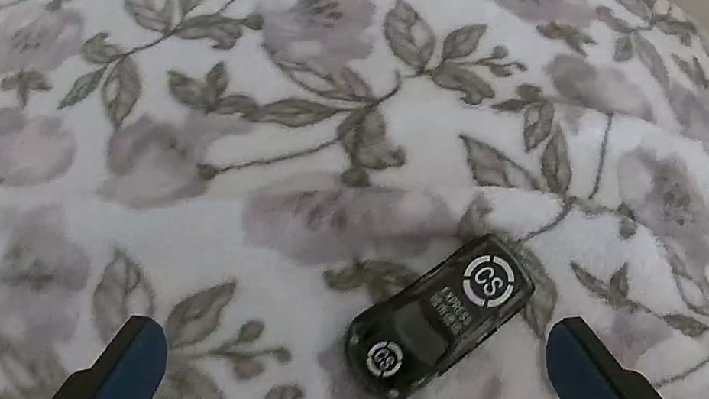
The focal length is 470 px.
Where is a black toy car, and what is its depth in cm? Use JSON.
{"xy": [439, 317], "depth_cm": 14.6}
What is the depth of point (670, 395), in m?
0.153
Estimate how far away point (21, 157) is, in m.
0.185
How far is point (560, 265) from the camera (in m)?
0.180
